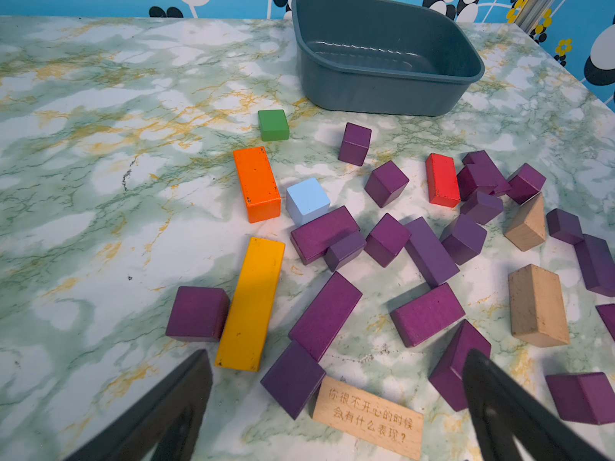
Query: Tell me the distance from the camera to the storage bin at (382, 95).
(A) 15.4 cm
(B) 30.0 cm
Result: B
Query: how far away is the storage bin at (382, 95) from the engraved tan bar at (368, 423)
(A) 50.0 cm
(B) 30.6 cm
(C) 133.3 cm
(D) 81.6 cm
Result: B
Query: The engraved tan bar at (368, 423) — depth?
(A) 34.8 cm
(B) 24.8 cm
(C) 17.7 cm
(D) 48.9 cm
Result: C
